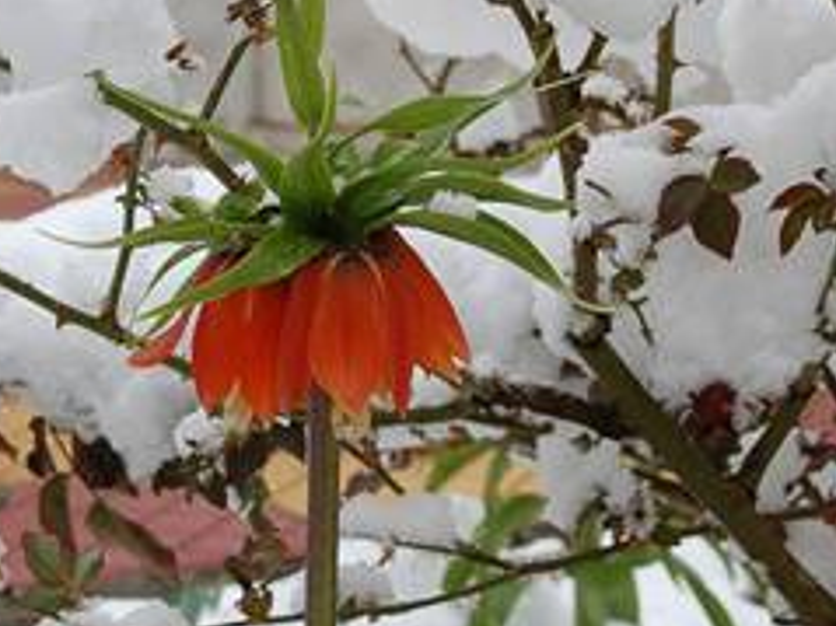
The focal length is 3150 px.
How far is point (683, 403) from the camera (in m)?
1.729
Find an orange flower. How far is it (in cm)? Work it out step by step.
Pixel: (320, 333)
Edges: (131, 361), (452, 313)
Size in the image = √((452 − 131)² + (361 − 313)²) = 325 px
Physical size ≈ 14.4 cm
Distance = focal length × physical size ÷ size in the image = 3150 × 14.4 ÷ 325 = 139.6 cm
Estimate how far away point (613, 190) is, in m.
1.658
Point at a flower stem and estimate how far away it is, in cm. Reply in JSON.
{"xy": [320, 603], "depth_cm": 154.4}
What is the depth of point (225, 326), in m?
1.404
